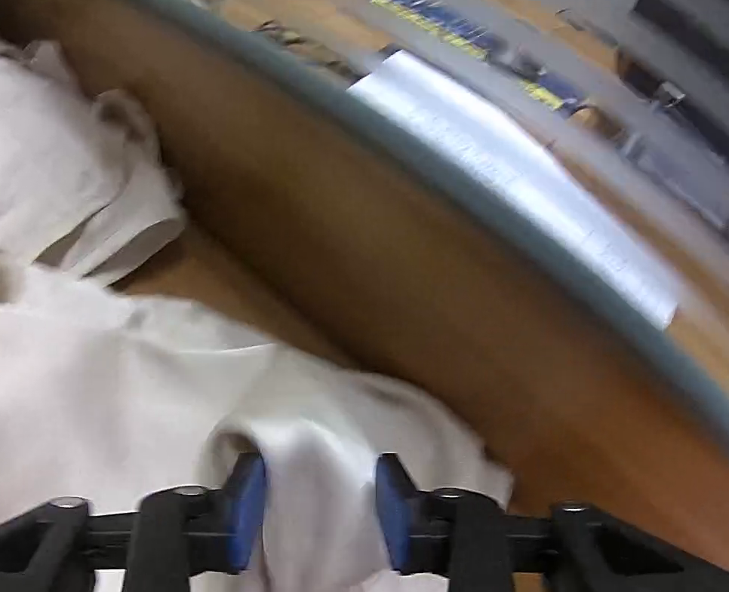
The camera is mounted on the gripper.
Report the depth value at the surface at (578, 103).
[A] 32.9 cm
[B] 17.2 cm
B
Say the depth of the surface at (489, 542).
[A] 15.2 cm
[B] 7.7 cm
B
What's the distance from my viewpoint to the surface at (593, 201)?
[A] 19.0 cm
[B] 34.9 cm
A
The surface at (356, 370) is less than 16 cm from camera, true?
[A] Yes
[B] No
B
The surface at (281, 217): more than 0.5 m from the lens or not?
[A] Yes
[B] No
B
